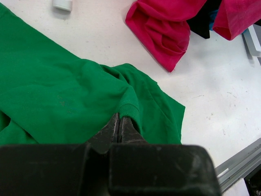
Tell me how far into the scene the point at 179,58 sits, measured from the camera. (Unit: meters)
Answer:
Depth: 0.371 m.
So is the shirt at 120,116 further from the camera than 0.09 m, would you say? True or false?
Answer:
True.
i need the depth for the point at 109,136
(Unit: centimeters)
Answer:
Estimated at 9.2 cm.
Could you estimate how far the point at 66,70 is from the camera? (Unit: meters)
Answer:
Close to 0.234 m.
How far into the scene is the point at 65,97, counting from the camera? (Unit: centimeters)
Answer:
21.2 cm from the camera.
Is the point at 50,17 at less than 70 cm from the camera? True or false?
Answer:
True.
